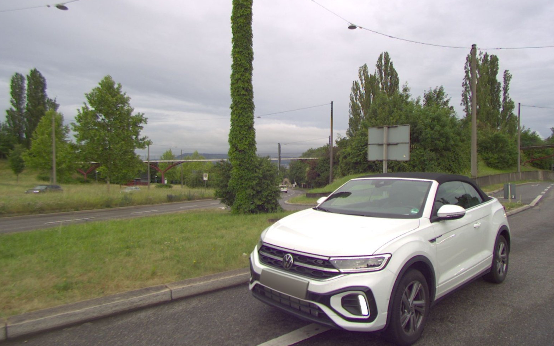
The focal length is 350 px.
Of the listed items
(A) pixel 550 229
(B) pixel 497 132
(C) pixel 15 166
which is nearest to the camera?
(A) pixel 550 229

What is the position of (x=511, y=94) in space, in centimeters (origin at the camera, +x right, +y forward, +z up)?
(5052, 7458, 1619)

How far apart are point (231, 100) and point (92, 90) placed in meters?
21.3

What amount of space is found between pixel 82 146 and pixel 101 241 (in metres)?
27.4

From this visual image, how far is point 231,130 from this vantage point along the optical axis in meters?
16.1

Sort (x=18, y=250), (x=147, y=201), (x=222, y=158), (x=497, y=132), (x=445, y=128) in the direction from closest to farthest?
(x=18, y=250), (x=222, y=158), (x=147, y=201), (x=445, y=128), (x=497, y=132)

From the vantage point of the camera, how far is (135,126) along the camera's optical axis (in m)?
30.8

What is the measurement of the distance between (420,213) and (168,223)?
31.5 feet

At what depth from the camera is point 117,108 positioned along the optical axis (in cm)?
3144

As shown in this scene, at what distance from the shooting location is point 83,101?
32.0 meters

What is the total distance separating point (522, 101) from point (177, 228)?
60548 mm

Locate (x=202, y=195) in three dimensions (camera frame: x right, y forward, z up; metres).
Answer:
(-8.82, 41.94, -2.51)

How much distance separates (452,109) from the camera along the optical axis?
3728 cm

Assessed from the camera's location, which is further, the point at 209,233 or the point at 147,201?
the point at 147,201

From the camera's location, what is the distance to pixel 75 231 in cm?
1030

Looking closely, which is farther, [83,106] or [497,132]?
[497,132]

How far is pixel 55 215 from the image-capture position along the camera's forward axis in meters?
20.4

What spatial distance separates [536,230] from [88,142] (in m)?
34.0

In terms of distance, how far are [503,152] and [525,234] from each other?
45185 millimetres

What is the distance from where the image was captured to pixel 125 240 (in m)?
7.81

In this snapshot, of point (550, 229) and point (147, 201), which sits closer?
point (550, 229)

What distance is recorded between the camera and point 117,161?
3011cm

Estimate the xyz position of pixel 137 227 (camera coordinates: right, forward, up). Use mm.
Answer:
(-3995, 10250, -1519)
